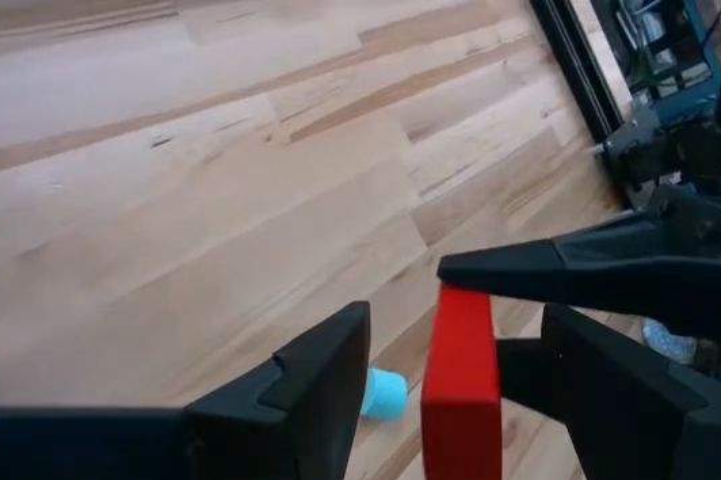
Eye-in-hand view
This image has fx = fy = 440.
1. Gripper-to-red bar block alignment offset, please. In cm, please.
0.3 cm to the left, then 0.1 cm down
